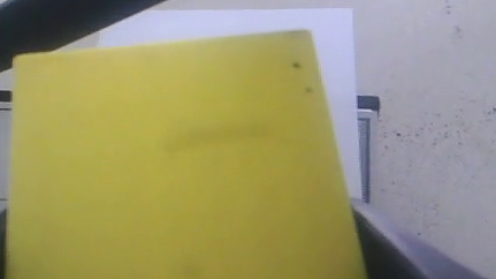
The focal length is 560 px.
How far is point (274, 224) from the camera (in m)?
0.099
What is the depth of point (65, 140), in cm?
10.5
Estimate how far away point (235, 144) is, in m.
0.105
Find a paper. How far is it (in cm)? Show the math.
Pixel: (181, 241)
Endpoints: (9, 224), (344, 189)
Size in the image = √((344 − 9)² + (224 − 189)²) = 337 px
Actual size ≈ 5.9 cm
Depth = focal length × actual size ÷ size in the image = 560 × 5.9 ÷ 337 = 9.8 cm
